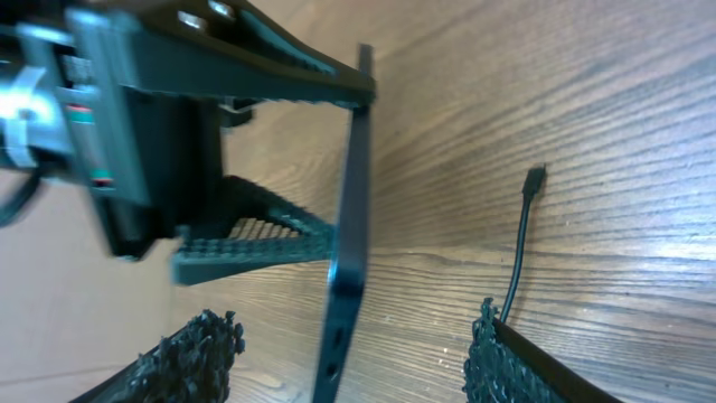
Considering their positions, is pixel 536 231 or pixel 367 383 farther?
pixel 367 383

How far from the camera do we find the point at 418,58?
0.362 meters

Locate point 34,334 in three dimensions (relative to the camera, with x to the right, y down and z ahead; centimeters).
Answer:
(-58.4, 24.4, 65.6)

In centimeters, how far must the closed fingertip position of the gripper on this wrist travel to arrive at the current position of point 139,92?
10.0

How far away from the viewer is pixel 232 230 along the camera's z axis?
0.183m

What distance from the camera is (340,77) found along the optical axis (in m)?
0.127

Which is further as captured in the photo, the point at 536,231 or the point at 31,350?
the point at 31,350

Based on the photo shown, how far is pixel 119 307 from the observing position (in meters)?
0.745

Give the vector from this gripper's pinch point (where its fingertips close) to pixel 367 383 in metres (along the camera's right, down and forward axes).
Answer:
(0.012, 0.145, 0.261)

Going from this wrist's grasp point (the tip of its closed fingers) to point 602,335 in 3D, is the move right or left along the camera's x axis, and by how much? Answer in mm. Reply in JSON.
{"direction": "right", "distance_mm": 152}

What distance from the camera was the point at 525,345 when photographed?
7.4 cm

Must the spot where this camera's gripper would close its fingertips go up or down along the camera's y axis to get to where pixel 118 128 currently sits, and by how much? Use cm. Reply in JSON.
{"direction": "up", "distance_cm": 5.8}

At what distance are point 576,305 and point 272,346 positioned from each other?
0.383 m

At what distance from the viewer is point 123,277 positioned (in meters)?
0.759

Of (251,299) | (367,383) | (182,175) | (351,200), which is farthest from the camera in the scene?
(251,299)

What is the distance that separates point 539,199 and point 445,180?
8.2 cm

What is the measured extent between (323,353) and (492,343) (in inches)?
1.55

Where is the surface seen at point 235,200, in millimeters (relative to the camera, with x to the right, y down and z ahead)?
(-64, 0, 193)

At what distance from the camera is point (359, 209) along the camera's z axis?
85mm

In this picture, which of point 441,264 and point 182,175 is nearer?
point 182,175

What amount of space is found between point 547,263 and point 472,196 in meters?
0.077

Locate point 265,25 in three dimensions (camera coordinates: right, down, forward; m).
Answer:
(-0.034, -0.067, 0.138)

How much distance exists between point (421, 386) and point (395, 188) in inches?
7.08

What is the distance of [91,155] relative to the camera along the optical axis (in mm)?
126

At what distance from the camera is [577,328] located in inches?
9.10

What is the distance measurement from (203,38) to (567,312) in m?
0.256

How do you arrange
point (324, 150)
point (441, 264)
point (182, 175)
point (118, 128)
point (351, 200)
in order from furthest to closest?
point (324, 150), point (441, 264), point (182, 175), point (118, 128), point (351, 200)
